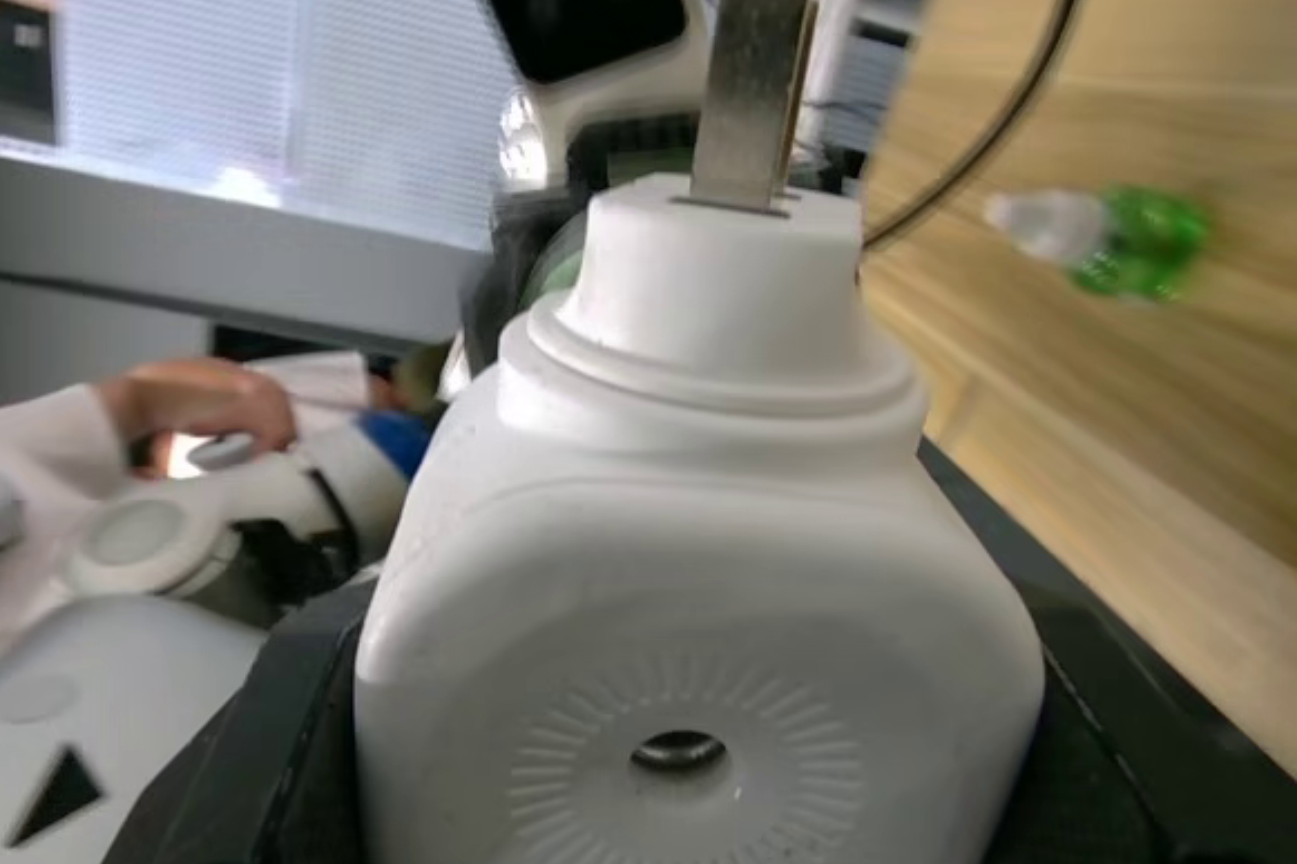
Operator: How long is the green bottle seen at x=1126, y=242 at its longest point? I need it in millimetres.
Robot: 80mm
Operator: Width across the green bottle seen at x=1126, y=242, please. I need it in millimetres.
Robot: 36mm
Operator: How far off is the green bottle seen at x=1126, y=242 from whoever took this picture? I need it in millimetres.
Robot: 344mm
